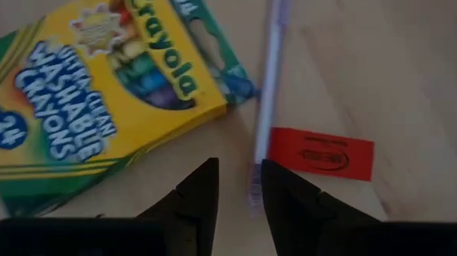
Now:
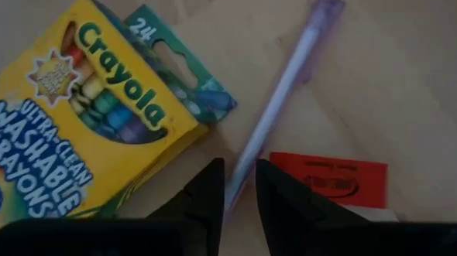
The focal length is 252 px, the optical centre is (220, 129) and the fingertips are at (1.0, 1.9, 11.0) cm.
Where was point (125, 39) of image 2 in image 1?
[174, 9]
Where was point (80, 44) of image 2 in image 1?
[129, 5]
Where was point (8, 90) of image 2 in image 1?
[51, 33]
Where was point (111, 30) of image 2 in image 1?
out of view
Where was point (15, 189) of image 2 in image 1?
[41, 126]
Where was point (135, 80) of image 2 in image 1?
[175, 50]
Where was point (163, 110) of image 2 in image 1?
[196, 84]
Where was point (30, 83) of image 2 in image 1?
[73, 30]
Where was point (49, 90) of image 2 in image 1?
[90, 42]
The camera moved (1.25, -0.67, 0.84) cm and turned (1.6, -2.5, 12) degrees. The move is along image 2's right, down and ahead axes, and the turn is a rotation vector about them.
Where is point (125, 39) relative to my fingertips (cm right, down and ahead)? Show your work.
Same point in image 1: (174, 9)
Lens distortion: small
With the camera's turn undone = (174, 9) rotated by (-1.6, 2.5, -12) degrees = (163, 29)
Disparity in x = 163 - 125 = 38 px
Pixels from centre = 163 - 220 = -57 px
Depth = (focal length × move right - pixels from centre × move ahead) / disparity = (252 × 1.25 - (-57) × 0.84) / 38 = (315 - (-47.88)) / 38 = 362.88 / 38 = 9.5 cm
Right of the camera = (x - centre x) × depth / focal length = (125 - 220) × 9.5 / 252 = -3.6 cm
Down from the camera = (y - centre y) × depth / focal length = (39 - 129) × 9.5 / 252 = -3.4 cm
From the fingertips = (right, down, depth) - fingertips = (-3.6, -3.4, 9.5) - (1.0, 1.9, 11.0) = (-4.6, -5.3, -1.5) cm
Is that point where the fingertips would close? no
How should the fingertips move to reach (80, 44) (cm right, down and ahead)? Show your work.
Same point in image 1: (129, 5)
Lens distortion: small
With the camera's turn undone = (129, 5) rotated by (-1.6, 2.5, -12) degrees = (120, 35)
Disparity in x = 120 - 80 = 40 px
Pixels from centre = 120 - 220 = -100 px
Depth = (focal length × move right - pixels from centre × move ahead) / disparity = (252 × 1.25 - (-100) × 0.84) / 40 = (315 - (-84)) / 40 = 399 / 40 = 10.0 cm
Right of the camera = (x - centre x) × depth / focal length = (80 - 220) × 10.0 / 252 = -5.6 cm
Down from the camera = (y - centre y) × depth / focal length = (44 - 129) × 10.0 / 252 = -3.4 cm
From the fingertips = (right, down, depth) - fingertips = (-5.6, -3.4, 10.0) - (1.0, 1.9, 11.0) = (-6.6, -5.3, -1.0) cm
Is that point where the fingertips would close? no
